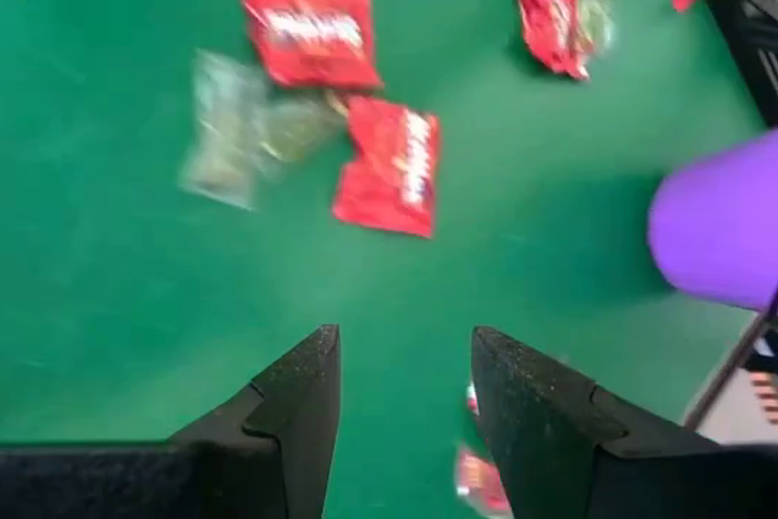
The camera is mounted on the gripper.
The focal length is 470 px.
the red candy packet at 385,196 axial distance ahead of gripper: 19.3 centimeters
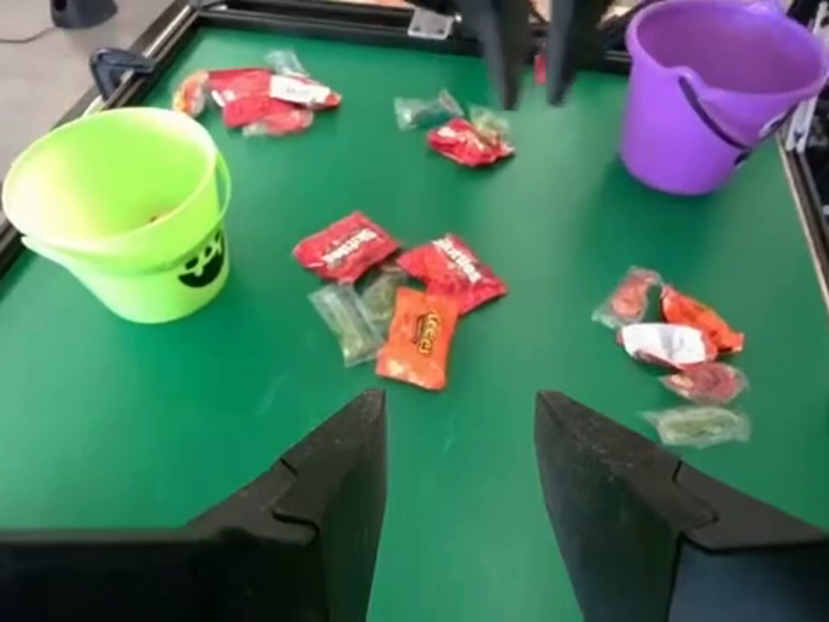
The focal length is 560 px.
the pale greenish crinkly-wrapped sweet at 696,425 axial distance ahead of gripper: 26.4 centimeters
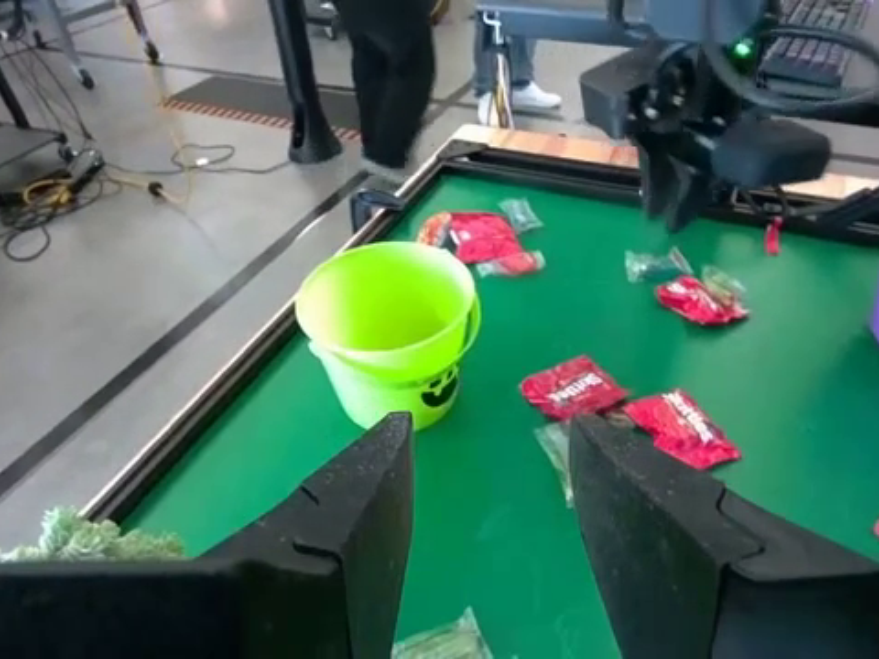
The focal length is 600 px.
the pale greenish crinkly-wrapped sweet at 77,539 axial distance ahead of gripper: 16.1 centimeters
